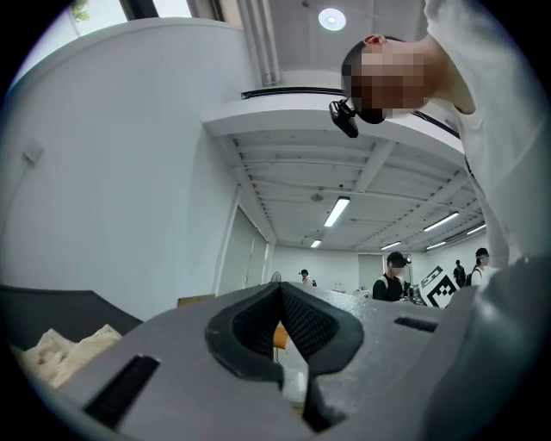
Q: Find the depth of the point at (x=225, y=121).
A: ~3.6 ft.
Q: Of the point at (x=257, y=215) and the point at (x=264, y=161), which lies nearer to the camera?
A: The point at (x=264, y=161).
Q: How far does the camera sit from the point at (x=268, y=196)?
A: ~9.5 ft.
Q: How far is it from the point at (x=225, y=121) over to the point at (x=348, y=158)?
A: ~5.4 ft.
